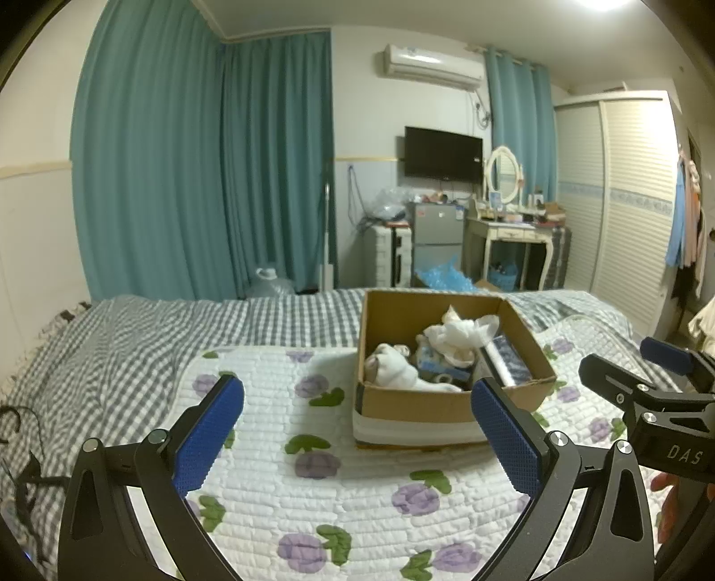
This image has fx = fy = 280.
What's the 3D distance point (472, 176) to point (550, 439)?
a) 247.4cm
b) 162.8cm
a) 247.4cm
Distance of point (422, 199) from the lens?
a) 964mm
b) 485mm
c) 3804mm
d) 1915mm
d) 1915mm
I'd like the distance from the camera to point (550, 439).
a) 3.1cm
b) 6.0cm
b) 6.0cm
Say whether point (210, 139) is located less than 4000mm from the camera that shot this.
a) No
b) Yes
b) Yes
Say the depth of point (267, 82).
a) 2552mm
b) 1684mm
b) 1684mm
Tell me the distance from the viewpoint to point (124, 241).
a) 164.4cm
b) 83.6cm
b) 83.6cm
